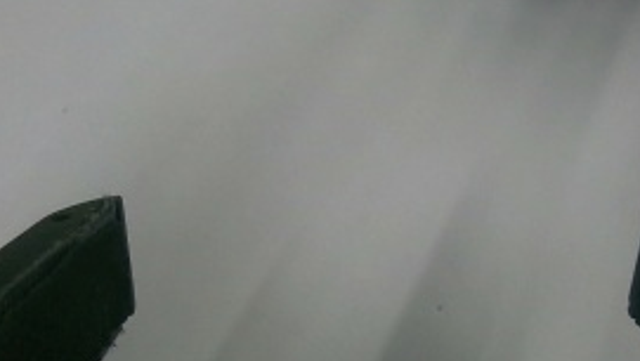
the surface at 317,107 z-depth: 168 mm
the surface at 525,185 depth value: 160 mm
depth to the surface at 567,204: 158 mm
